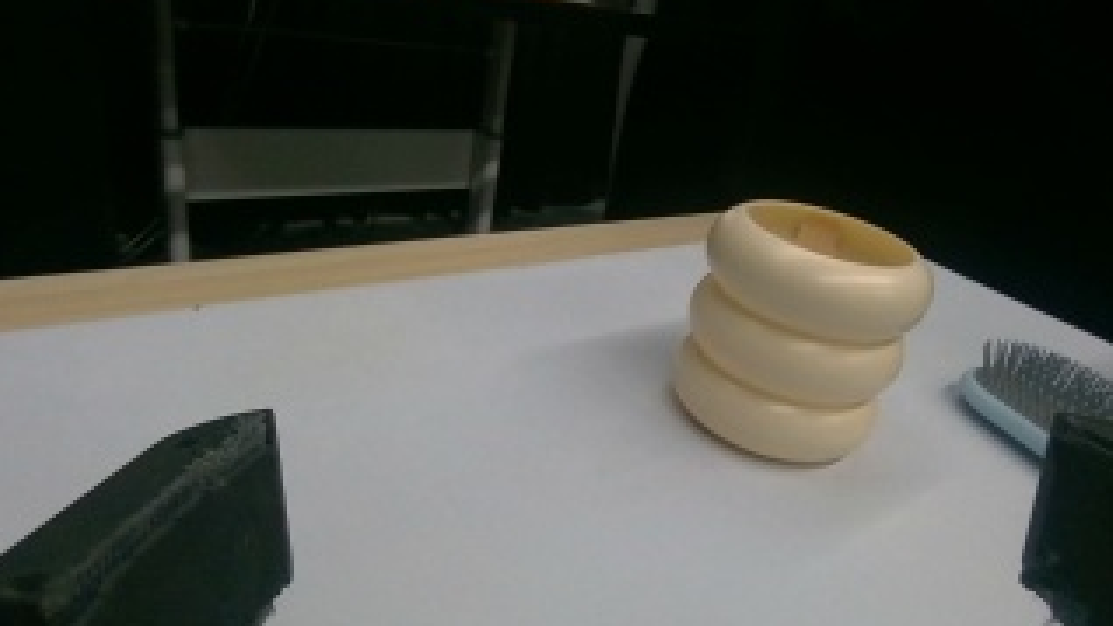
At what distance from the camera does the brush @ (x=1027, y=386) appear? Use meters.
Roughly 0.438m from the viewpoint.
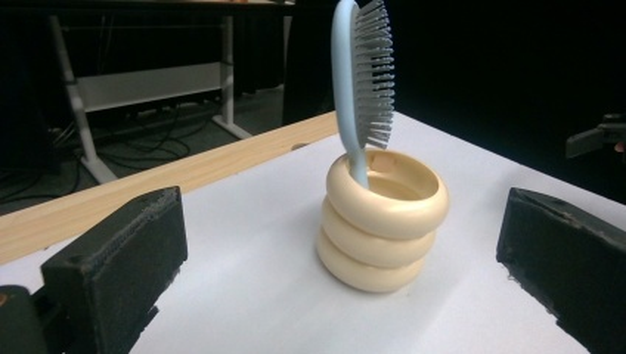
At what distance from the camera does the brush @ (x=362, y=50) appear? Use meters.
Roughly 0.221m from the viewpoint.
